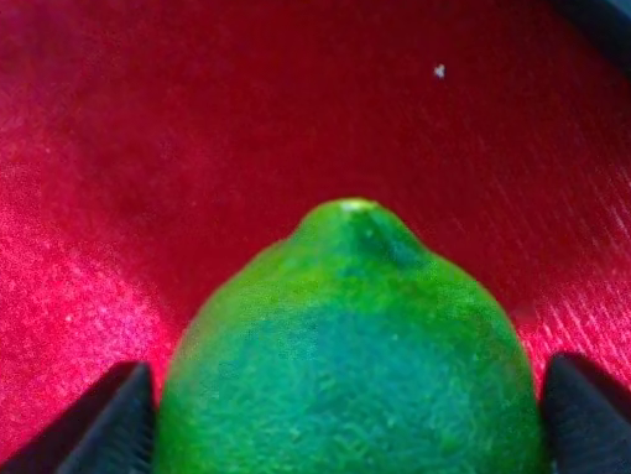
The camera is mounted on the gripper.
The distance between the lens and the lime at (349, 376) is 0.093m.
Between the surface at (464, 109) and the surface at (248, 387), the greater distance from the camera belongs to the surface at (464, 109).
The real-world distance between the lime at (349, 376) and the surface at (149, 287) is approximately 0.065m.
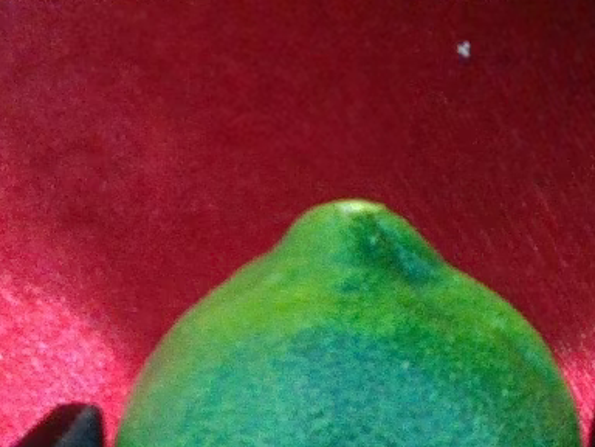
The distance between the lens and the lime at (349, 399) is 0.095m.
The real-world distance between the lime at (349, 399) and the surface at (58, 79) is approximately 0.071m.
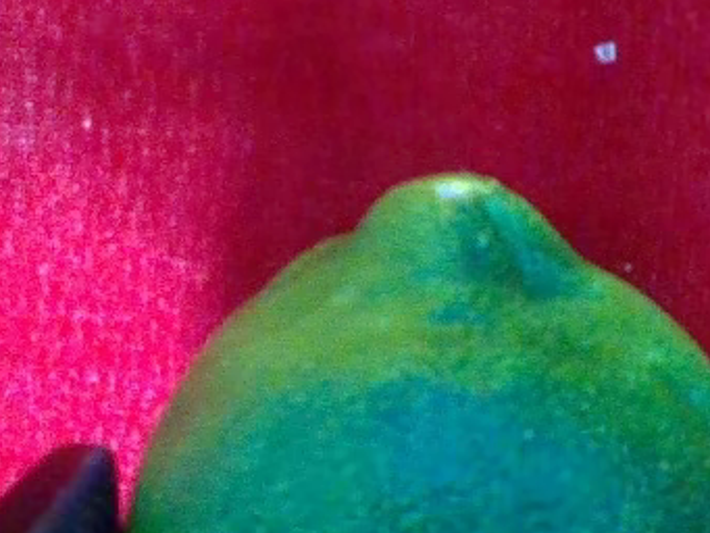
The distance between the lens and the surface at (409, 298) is 0.106m.
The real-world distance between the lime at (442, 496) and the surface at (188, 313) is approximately 0.064m.
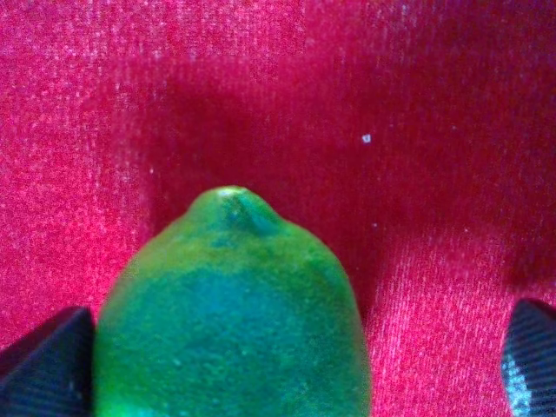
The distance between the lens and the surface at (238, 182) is 0.139m.
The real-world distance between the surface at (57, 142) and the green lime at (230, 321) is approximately 0.081m.
